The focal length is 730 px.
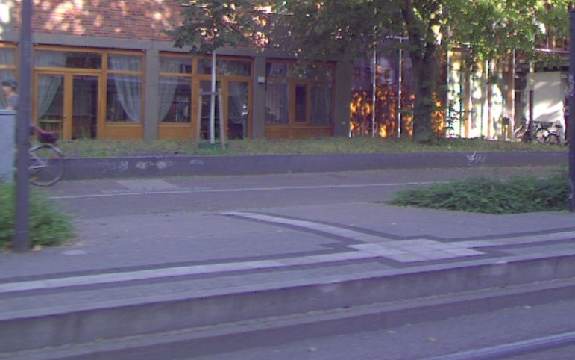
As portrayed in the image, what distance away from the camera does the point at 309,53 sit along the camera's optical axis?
23.4 metres

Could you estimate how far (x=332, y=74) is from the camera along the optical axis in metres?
28.0

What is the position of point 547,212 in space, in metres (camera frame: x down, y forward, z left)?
(0.36, 8.49, -3.02)

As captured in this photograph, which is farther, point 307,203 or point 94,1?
point 94,1

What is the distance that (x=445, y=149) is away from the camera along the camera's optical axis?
18698mm

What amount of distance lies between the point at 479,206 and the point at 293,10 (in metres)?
14.8

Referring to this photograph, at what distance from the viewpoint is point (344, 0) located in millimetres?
23843

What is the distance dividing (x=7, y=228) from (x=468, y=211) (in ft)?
16.3

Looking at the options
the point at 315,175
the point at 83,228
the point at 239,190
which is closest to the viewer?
the point at 83,228

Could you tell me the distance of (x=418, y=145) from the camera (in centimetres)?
1824

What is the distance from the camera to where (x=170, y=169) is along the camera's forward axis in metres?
14.8

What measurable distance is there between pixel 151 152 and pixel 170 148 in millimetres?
419

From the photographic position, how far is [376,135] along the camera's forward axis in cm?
2152

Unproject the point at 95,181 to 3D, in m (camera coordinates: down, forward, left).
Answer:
(0.01, 12.89, 3.33)

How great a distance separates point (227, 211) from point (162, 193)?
2672 millimetres

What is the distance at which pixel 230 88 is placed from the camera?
2632 centimetres

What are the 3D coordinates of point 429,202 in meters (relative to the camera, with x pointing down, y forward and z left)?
(0.28, 10.01, -1.94)

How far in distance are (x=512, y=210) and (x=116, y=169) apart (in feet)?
28.1

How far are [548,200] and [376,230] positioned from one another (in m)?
4.11

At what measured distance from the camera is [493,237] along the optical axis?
684 centimetres

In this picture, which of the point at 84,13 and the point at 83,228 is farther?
the point at 84,13

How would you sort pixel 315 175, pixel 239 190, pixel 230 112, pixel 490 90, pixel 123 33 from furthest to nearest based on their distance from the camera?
pixel 490 90
pixel 230 112
pixel 123 33
pixel 315 175
pixel 239 190
